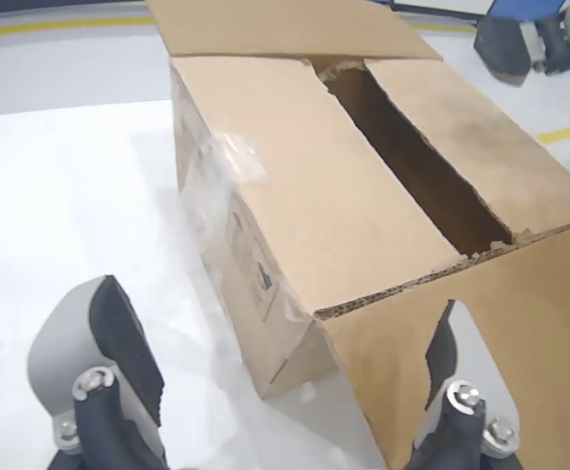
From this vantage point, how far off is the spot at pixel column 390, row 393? Its depth is about 13.3 centimeters.
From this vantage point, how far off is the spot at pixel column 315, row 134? Its depth is about 24.2 centimeters.
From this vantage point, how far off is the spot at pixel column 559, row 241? Its depth is about 22.1 centimeters.
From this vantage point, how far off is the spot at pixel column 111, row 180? Its depth is about 38.3 centimeters.
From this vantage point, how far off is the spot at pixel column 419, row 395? Its depth is about 13.7 centimeters.
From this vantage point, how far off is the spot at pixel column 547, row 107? Its depth is about 267.9 centimeters.
